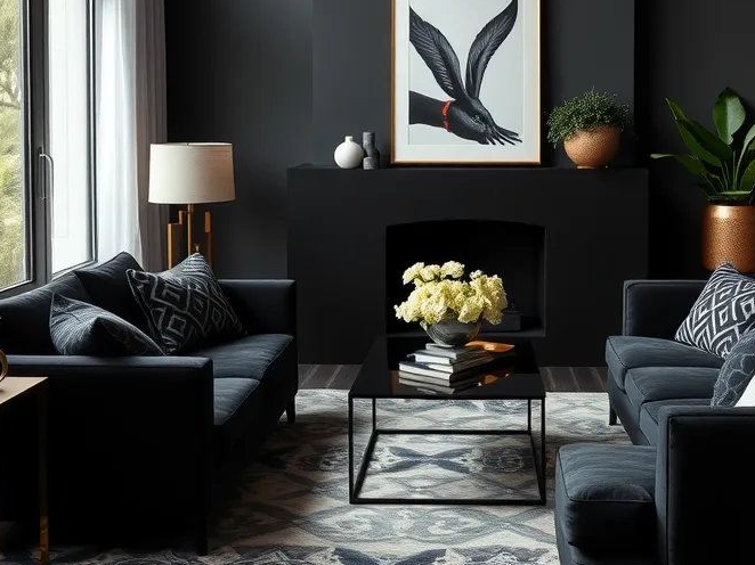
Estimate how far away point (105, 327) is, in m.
3.543
